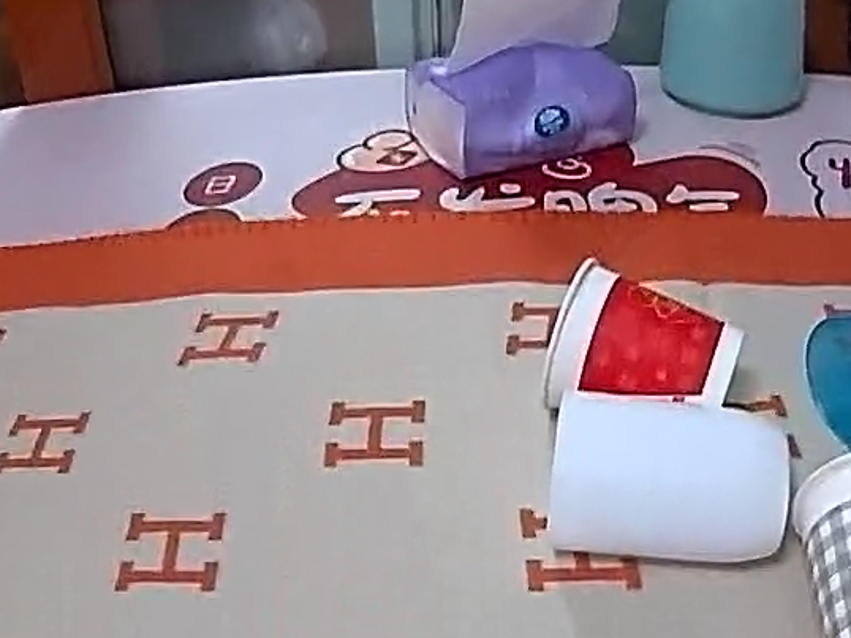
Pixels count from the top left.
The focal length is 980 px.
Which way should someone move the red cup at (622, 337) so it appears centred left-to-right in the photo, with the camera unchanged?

left

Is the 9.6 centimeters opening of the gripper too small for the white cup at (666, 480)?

No.

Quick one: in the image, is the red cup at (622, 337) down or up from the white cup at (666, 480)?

up

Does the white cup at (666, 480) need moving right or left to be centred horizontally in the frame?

left

